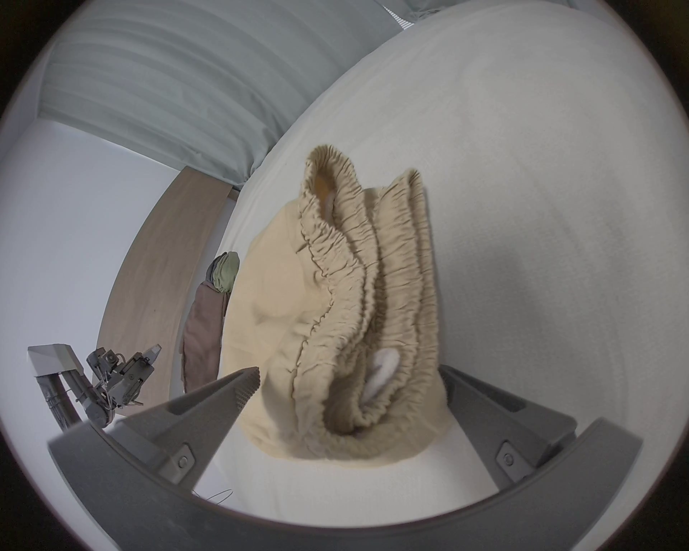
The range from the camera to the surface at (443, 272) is 3.5 in.
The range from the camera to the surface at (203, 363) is 14.0 in.
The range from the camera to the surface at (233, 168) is 42.1 in.
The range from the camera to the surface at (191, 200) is 36.5 in.
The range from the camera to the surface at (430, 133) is 4.7 in.
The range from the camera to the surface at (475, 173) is 3.4 in.
